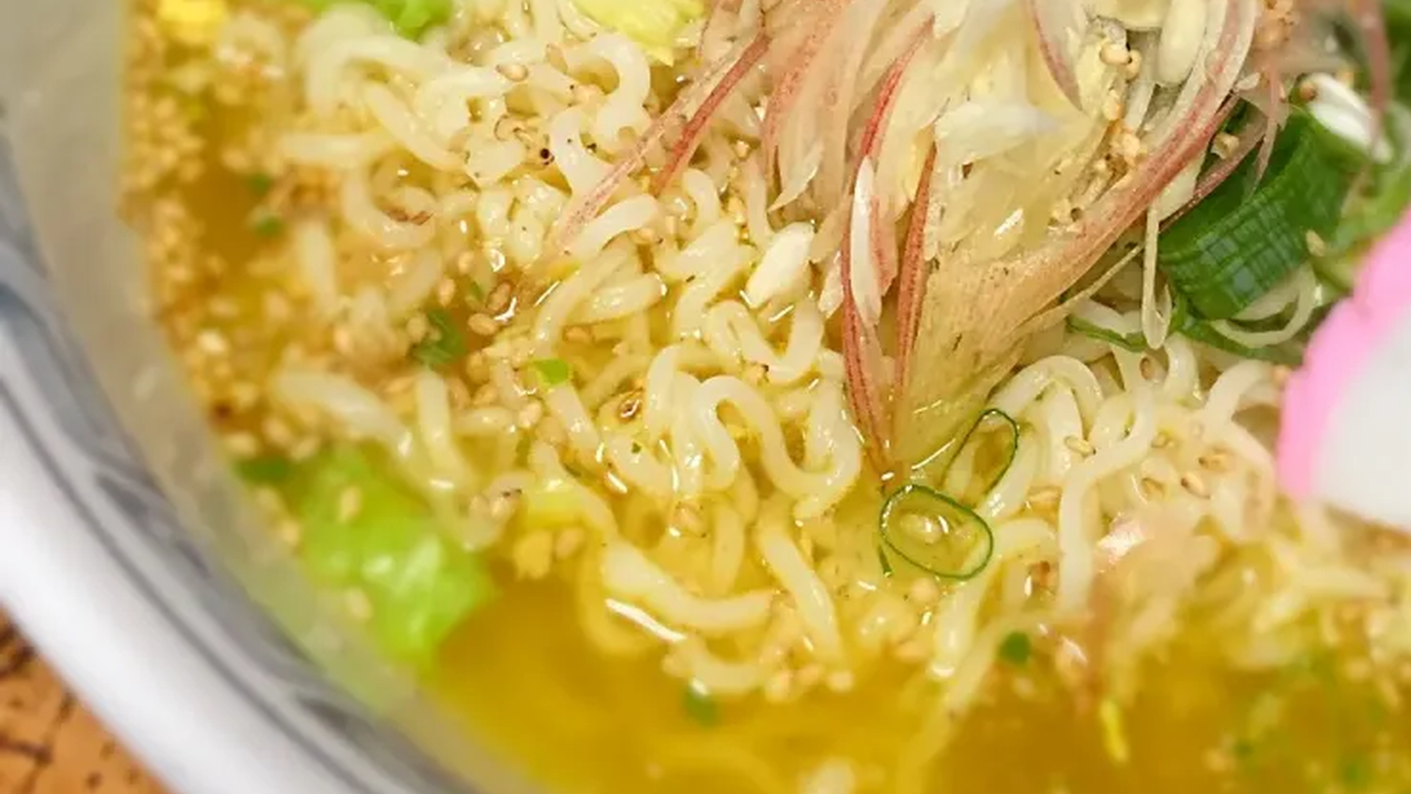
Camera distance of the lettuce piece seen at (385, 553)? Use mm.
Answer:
About 254 millimeters
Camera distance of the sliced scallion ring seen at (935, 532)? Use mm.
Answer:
About 273 millimeters
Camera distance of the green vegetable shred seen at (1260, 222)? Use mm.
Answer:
About 276 millimeters
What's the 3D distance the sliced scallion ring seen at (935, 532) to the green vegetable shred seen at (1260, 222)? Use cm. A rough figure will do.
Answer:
About 5 centimeters
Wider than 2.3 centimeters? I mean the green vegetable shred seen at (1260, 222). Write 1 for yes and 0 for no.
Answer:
0
